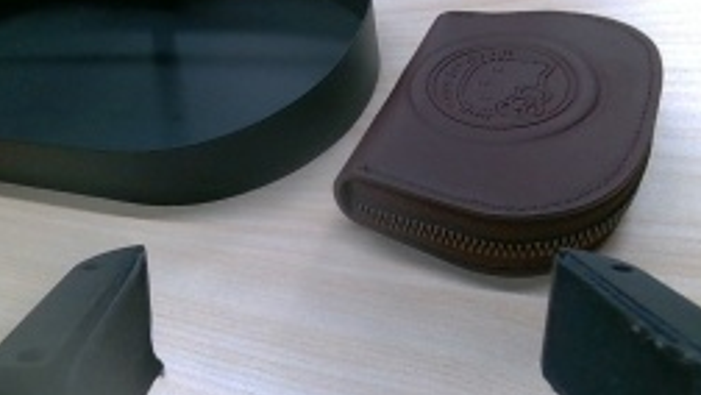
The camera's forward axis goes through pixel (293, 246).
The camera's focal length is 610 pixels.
Give me the signed offset of the brown zip pouch from the camera along each of the axes x forward, y left, z up, in centimeters.
Answer: (17.7, -5.8, 2.2)
